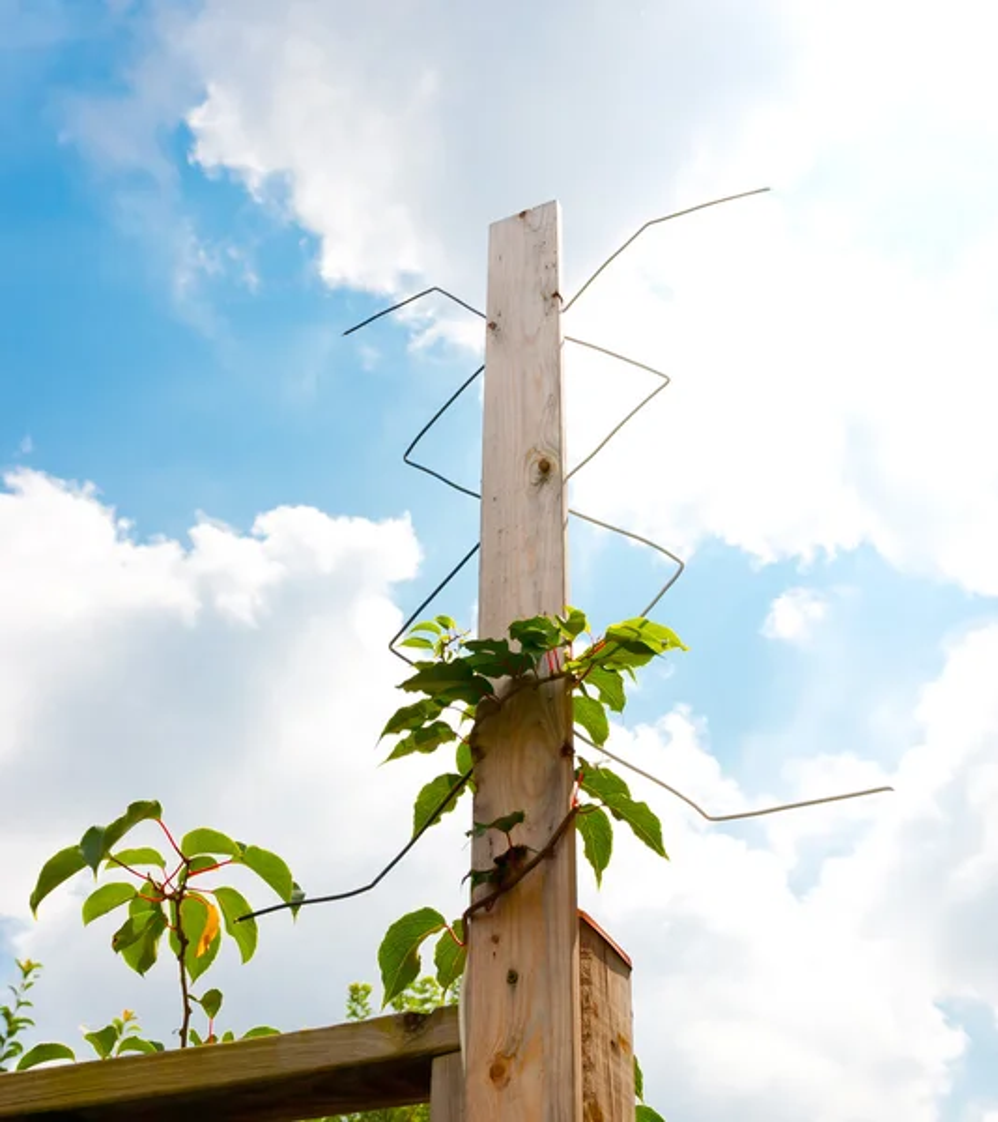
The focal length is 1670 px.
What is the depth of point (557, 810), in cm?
131.3
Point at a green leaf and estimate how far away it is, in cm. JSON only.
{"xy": [404, 949], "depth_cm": 139.1}
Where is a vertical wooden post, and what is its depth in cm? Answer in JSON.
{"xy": [606, 1027], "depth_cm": 127.0}
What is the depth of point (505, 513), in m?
1.492
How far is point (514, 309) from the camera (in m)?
1.621
